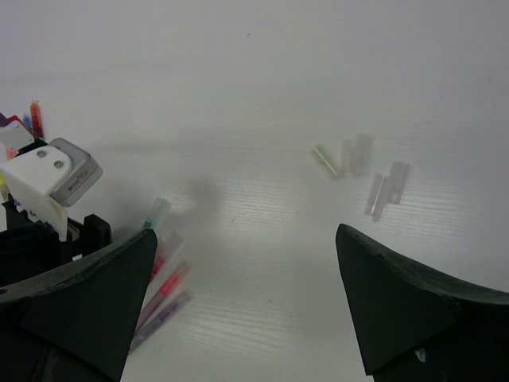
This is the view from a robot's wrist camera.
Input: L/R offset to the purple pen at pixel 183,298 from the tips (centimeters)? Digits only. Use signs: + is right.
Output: -7.4
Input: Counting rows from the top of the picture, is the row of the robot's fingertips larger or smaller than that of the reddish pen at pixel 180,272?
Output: smaller
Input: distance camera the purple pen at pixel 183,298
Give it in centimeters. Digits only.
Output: 34.2
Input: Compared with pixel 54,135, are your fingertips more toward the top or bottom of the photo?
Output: bottom
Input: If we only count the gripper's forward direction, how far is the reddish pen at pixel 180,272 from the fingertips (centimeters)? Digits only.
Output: 7.5
